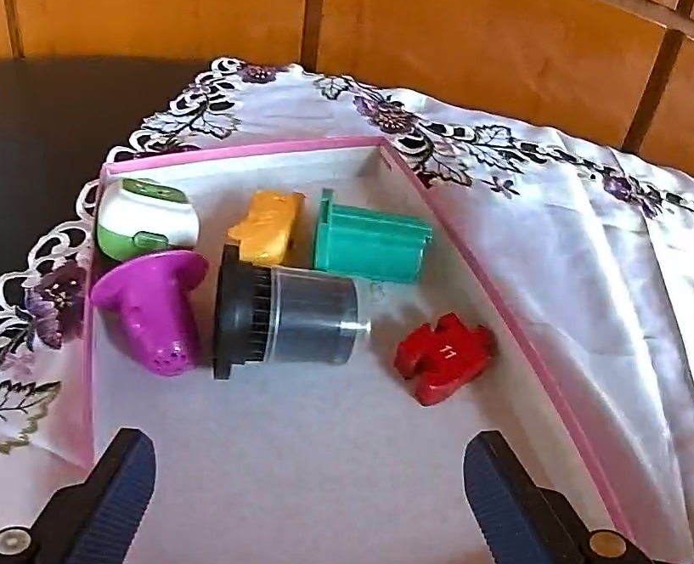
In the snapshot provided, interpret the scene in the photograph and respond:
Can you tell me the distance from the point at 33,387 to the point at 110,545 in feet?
0.556

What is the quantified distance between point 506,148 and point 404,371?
0.276 m

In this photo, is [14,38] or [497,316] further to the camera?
[14,38]

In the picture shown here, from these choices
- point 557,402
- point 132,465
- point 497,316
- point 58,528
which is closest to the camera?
point 58,528

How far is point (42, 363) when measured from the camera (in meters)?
0.223

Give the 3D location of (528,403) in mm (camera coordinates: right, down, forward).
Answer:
(84, 55, 224)

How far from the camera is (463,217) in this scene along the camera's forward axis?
341 millimetres

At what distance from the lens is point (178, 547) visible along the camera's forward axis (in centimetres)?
16.9

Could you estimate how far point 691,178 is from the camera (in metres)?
0.480

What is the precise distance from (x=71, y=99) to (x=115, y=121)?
0.263ft

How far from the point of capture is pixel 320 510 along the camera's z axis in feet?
0.624

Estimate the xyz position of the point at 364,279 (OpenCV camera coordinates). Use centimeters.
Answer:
(1.0, -0.2, 28.0)

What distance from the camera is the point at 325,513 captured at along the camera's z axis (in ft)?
0.621

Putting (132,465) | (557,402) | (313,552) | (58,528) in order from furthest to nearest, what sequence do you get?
(557,402) → (313,552) → (132,465) → (58,528)

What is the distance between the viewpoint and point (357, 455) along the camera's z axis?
0.210 m

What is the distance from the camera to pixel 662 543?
19.2 centimetres

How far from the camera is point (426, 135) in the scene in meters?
0.427

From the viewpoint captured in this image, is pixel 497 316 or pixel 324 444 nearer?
pixel 324 444

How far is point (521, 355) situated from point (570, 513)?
0.154m

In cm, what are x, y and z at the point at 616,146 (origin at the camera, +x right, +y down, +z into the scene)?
(31.8, -15.9, 54.2)

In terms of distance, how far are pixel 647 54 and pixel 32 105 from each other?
0.633m

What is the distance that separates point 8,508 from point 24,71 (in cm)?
51.9

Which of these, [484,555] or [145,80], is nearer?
[484,555]
